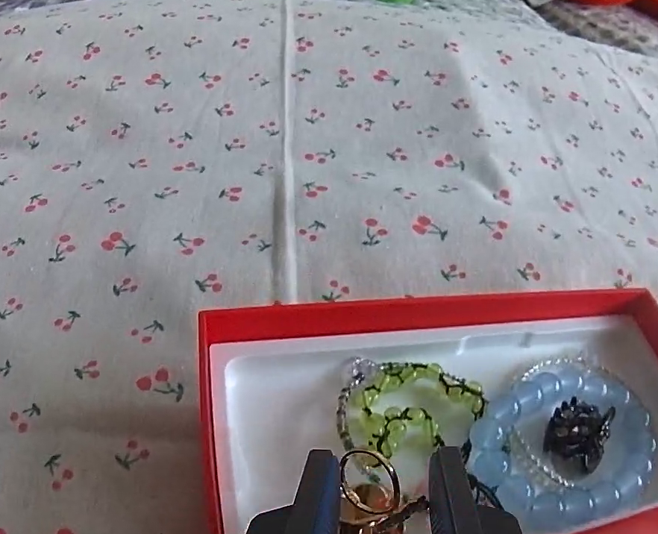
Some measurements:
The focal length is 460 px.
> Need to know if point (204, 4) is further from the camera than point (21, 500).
yes
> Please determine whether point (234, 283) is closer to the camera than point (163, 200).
yes
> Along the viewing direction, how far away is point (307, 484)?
approximately 10.3 cm
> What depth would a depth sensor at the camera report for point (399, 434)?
approximately 16.2 cm
